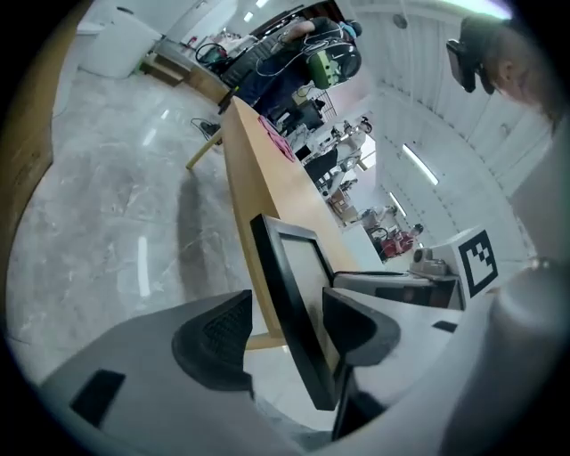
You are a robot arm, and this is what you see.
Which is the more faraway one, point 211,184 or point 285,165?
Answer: point 211,184
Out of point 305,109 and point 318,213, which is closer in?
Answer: point 318,213
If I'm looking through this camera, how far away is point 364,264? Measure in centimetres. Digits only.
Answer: 98.8
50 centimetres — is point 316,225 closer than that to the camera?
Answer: yes
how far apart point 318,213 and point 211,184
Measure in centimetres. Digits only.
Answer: 64.5
